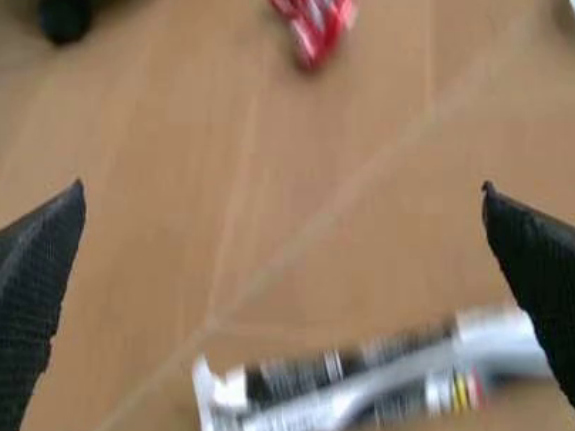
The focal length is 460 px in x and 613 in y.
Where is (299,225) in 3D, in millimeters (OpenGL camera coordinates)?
(7, -5, -341)

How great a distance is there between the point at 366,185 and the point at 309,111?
7.6 centimetres

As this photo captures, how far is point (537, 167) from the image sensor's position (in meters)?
0.315

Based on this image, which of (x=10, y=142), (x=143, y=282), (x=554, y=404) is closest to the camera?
(x=554, y=404)

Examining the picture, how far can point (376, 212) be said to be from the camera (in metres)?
0.330

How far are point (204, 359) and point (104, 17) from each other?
38.3 cm

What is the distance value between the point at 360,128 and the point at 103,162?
24.0cm

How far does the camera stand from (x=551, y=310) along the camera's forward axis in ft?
0.337

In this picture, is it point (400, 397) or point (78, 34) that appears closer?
point (400, 397)

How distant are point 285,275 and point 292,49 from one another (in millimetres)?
178

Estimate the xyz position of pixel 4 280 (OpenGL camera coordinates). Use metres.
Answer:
(-0.051, -0.009, -0.078)

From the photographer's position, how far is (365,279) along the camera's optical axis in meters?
0.310

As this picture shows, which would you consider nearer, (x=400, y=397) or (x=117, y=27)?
(x=400, y=397)

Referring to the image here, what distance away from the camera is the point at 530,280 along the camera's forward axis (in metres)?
0.108

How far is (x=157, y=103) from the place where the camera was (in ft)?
1.449

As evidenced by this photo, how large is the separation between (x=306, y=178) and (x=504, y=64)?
6.22 inches

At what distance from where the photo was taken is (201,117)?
417 mm

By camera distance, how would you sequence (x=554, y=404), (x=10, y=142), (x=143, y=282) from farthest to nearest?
(x=10, y=142), (x=143, y=282), (x=554, y=404)

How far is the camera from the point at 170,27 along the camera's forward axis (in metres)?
0.494

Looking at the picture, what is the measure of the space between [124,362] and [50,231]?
0.829 ft

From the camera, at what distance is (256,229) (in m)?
0.348

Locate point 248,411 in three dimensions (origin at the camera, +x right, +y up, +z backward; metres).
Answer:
(-0.023, -0.084, -0.264)

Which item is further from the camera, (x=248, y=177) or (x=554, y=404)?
(x=248, y=177)
